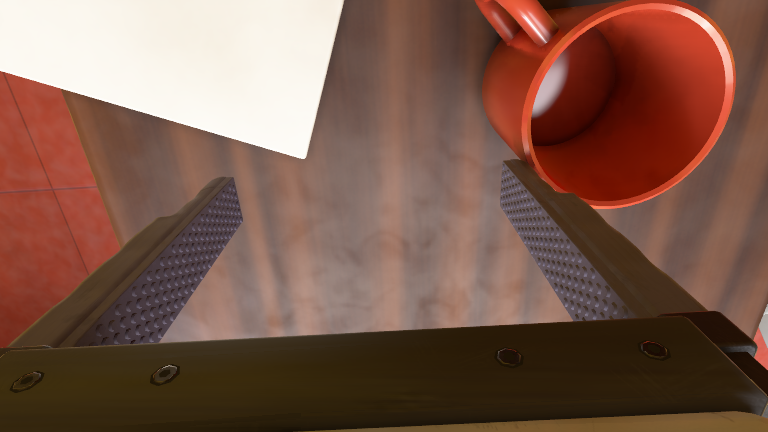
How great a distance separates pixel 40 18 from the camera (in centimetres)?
24.8

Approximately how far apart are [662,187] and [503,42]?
4.62 inches

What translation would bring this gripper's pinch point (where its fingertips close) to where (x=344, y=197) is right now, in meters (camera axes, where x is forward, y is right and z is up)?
(0.094, -0.021, 0.001)

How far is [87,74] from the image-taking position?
261 mm

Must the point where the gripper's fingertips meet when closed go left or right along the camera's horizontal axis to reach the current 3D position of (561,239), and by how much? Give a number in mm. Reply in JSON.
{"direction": "right", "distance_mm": 64}

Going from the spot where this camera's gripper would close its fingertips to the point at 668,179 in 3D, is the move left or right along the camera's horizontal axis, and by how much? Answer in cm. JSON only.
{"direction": "right", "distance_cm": 14.0}

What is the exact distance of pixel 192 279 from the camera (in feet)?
0.510

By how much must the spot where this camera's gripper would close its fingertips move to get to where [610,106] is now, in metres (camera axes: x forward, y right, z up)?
(0.057, 0.149, 0.056)

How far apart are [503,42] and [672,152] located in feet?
0.353

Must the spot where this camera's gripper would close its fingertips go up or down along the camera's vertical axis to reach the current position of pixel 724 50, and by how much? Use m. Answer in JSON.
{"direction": "up", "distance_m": 0.055}

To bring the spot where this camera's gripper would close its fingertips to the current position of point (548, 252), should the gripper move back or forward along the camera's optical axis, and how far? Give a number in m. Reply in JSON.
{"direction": "back", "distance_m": 0.062}

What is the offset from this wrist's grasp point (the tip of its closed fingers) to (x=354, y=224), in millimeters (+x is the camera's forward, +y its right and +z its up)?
(103, -14, -18)

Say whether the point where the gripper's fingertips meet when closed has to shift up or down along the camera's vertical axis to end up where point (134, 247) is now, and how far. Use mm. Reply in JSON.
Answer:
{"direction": "down", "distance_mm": 23}

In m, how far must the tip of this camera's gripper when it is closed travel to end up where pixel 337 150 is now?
0.089

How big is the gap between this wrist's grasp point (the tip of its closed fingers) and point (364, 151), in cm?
8.6

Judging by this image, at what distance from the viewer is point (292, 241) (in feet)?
1.039

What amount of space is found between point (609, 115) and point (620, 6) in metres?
0.111

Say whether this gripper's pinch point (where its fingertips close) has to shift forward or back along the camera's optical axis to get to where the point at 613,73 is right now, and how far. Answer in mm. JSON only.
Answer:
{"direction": "forward", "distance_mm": 53}

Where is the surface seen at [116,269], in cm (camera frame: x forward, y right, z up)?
(12.7, -8.0, -1.6)

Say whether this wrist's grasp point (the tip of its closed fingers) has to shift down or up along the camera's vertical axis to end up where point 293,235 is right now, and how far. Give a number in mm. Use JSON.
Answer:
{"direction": "down", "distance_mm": 27}
